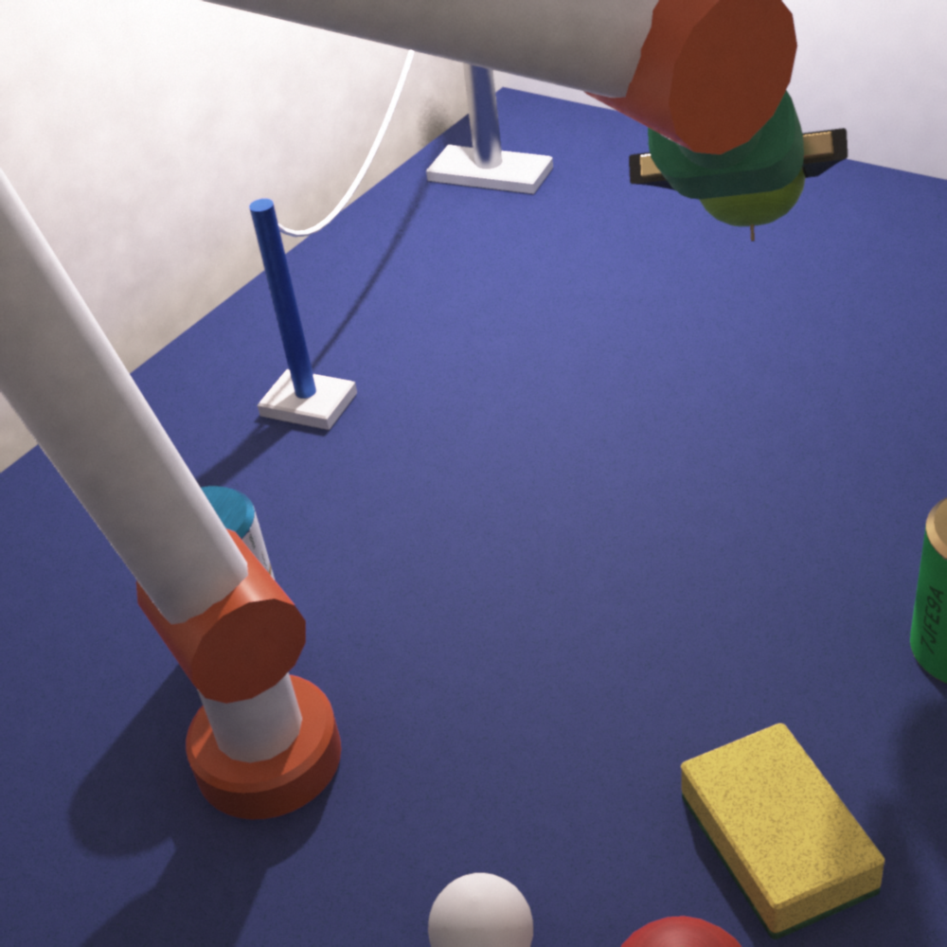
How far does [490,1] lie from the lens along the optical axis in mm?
556

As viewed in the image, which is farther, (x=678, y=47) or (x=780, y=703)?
(x=780, y=703)

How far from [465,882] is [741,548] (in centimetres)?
34.9

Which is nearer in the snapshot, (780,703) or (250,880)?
(250,880)

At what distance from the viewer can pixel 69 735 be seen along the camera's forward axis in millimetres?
929

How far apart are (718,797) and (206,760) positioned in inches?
12.11

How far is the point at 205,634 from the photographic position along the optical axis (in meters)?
0.752

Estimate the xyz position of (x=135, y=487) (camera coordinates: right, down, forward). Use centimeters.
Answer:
(-16.6, 0.7, 69.1)

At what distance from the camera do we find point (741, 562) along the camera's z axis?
980mm

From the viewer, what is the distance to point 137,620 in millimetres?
1002

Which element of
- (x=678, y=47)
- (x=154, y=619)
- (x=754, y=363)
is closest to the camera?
(x=678, y=47)

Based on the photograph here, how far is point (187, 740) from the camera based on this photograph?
874mm

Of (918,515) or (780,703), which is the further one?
(918,515)

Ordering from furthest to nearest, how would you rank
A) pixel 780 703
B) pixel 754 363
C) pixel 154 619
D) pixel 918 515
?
pixel 754 363, pixel 918 515, pixel 780 703, pixel 154 619

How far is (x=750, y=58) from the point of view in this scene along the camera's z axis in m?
0.591

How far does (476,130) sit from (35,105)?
1.448 ft

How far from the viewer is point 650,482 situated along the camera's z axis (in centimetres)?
105.3

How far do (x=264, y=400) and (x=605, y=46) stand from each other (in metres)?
0.634

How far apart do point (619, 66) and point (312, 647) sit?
1.661 feet

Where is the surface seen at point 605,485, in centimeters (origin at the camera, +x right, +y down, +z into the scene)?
(10.0, 0.9, 105.6)

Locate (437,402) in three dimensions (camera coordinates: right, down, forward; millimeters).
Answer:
(-30, -58, 1154)

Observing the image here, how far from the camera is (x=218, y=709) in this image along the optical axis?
2.697 ft

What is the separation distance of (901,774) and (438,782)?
0.278 meters
